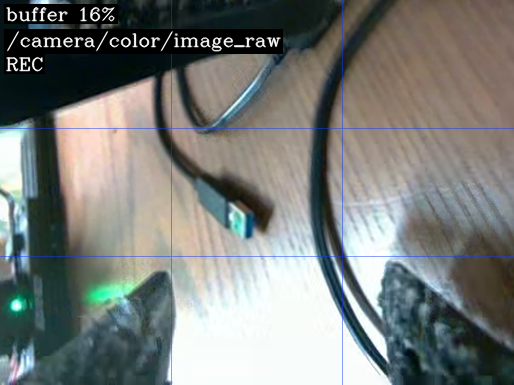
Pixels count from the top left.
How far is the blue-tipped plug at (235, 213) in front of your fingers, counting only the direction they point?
It's 0.064 meters.

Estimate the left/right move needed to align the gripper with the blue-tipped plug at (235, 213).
That's 0.013 meters to the left.

